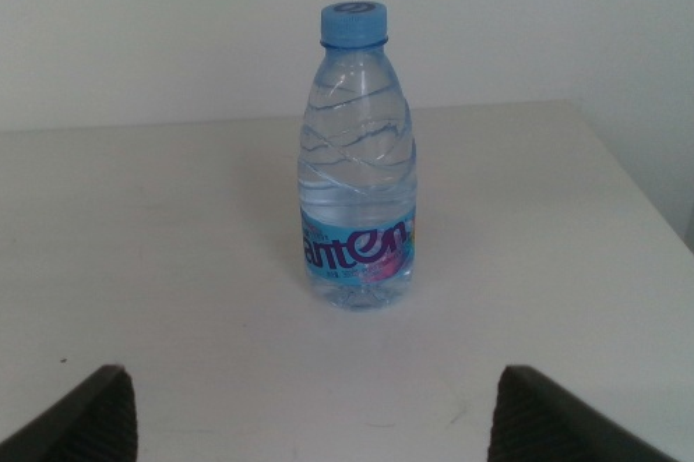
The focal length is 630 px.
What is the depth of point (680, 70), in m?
0.58
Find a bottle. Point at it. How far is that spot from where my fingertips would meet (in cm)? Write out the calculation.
Where the fingertips would meet: pixel (316, 406), depth: about 11.9 cm
Bottle: pixel (358, 162), depth: about 31.4 cm
Ahead = object depth - fingertip depth = 31.4 - 11.9 = 19.5 cm
Right of the fingertips: about 3.2 cm
Down from the fingertips: about -6.9 cm
Distance = sqrt(ahead^2 + right^2 + down^2) = sqrt(19.5^2 + 3.2^2 + (-6.9)^2) = 20.9 cm
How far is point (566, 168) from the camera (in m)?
0.49
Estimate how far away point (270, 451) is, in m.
0.29
